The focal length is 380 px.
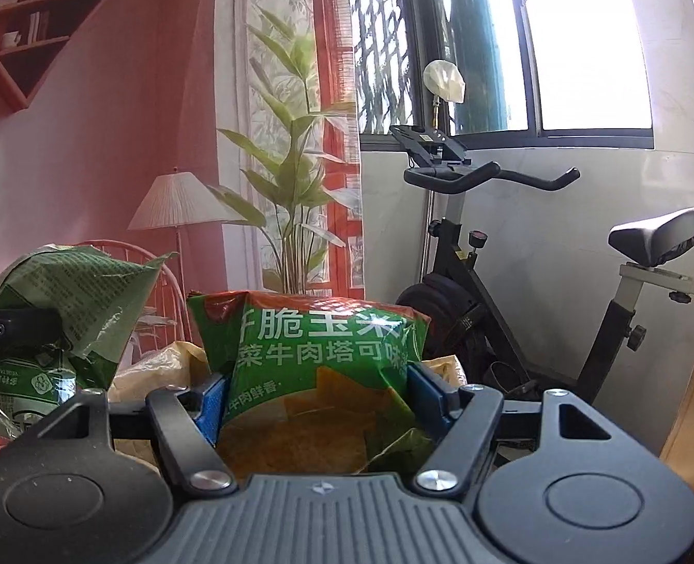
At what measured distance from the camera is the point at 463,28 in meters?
1.401

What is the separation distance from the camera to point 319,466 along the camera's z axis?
10.6 cm

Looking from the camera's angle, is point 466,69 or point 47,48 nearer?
point 47,48

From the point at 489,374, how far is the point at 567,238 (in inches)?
21.03

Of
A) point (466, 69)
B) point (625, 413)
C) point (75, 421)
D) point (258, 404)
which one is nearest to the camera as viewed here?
point (75, 421)

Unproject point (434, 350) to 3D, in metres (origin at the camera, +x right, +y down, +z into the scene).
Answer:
(0.282, 0.219, 1.211)

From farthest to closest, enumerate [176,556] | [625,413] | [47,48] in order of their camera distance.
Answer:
[625,413], [47,48], [176,556]

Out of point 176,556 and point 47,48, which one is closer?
point 176,556

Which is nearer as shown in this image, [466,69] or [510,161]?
[510,161]

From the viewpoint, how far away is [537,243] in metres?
1.133

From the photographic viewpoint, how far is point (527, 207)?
114.2 centimetres

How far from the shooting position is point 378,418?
114 mm

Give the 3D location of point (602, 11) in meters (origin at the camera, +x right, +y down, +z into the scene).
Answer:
(0.841, -0.851, 0.792)

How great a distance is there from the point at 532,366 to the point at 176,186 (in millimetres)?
999

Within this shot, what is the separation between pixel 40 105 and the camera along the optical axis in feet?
1.879

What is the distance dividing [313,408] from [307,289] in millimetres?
900

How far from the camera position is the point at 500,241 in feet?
4.186

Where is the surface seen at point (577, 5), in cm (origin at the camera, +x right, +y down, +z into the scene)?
(79.8, -91.7, 86.6)

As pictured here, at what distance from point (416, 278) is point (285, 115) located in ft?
3.043

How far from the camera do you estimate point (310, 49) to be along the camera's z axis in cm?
86.9

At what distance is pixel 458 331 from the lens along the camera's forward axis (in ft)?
3.550

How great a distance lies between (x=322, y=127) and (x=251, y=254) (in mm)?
372

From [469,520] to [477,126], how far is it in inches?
65.54
